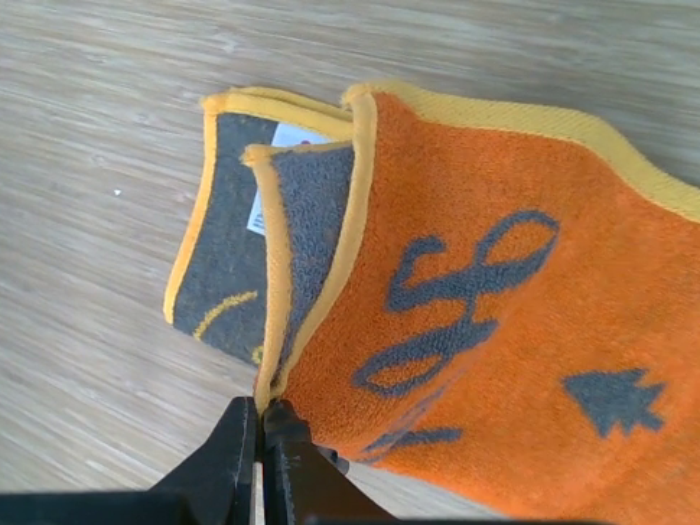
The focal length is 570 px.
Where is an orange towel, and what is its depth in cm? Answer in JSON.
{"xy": [508, 338], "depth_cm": 22.2}
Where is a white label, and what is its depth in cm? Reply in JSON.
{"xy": [287, 136], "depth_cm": 24.5}
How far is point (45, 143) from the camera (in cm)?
31.8
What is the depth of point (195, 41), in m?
0.261
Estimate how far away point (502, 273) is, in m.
0.204
